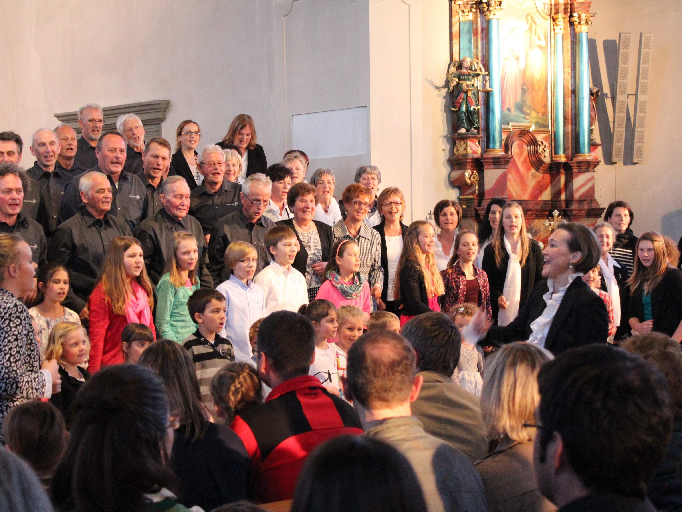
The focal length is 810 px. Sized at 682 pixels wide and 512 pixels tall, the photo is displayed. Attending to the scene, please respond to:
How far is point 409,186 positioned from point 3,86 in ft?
25.6

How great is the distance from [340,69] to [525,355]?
781cm

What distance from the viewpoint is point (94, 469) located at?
162cm

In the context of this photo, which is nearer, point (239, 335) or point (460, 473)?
point (460, 473)

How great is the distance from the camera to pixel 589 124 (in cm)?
1134

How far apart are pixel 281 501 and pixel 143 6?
10994 millimetres

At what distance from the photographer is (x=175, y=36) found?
1160 centimetres

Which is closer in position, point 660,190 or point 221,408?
point 221,408

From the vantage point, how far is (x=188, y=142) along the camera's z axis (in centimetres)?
769

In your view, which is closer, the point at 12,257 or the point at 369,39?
the point at 12,257

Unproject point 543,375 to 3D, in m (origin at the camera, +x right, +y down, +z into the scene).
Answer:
(0.38, 0.22, 1.51)

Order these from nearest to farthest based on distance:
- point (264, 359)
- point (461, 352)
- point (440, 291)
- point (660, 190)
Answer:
point (264, 359) → point (461, 352) → point (440, 291) → point (660, 190)

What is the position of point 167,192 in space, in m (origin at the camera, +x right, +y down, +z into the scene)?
(-1.22, -0.44, 5.70)

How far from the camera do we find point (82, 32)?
12688 millimetres

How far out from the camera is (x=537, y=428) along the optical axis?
1504mm

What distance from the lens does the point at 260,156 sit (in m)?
8.35

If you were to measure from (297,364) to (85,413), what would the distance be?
1.14m

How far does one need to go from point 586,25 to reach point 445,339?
952 centimetres

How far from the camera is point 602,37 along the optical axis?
12.0 metres

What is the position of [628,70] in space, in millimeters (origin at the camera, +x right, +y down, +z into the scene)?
(4220, -2720, 11867)

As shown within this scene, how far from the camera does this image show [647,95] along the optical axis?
11.8 metres

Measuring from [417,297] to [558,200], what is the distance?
5.99 meters

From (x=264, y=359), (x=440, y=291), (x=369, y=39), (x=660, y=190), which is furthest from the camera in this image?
(x=660, y=190)
